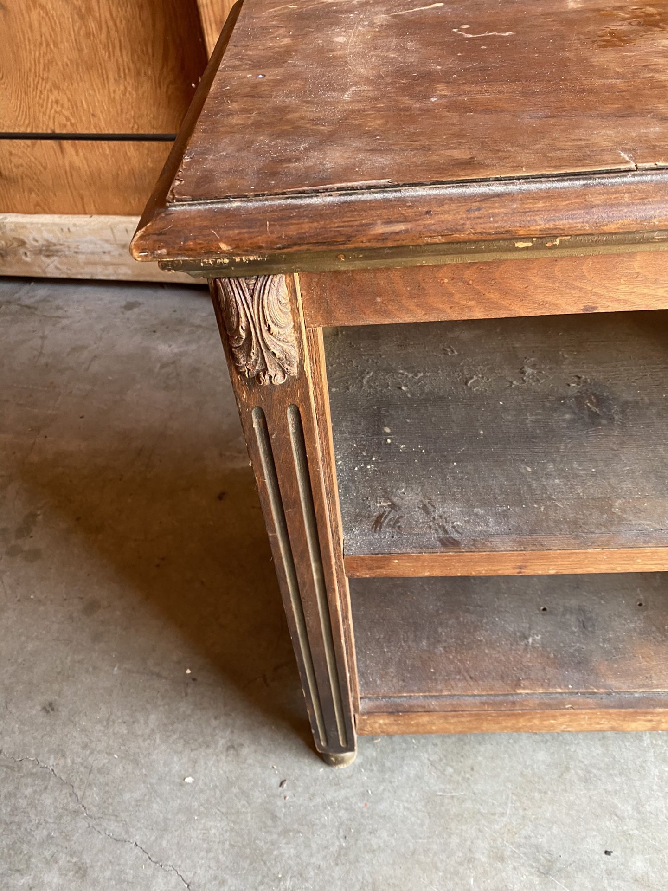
Q1. How much is the distance from the spot at 583,403 to the carved corner block at 259,327? Use centimetres.
A1. about 51.2 centimeters

Q2. distance from camera to the carved corner block at 259,327? Use centimetres.
A2. about 87.8 centimeters

Q3. Say which is nearer to the lens: the spot at 439,267 or the spot at 399,52.
A3. the spot at 439,267

Q4. How far away does the spot at 583,403 sit from the point where this was shot? Use centimetres.
A4. about 125.0 centimeters

Q5. How far is the spot at 628,3 from me, looking through this camera? Use centimetres.
A5. about 110.8 centimeters

Q6. Let me check the distance from the spot at 628,3 to the spot at 399,52. Use centimetres.
A6. about 25.5 centimeters

